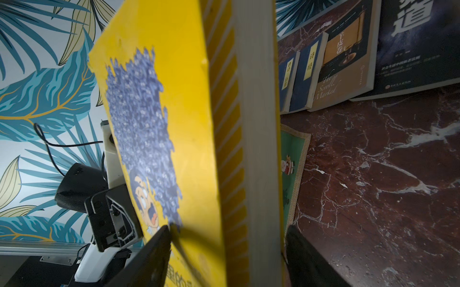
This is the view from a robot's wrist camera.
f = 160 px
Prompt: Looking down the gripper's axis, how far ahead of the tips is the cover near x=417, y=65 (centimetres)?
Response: 20.0 centimetres

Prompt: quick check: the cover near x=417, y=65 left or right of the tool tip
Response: Right

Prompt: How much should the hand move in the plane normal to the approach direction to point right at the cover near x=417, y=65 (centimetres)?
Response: Right by 28.2 centimetres, then up by 7.5 centimetres

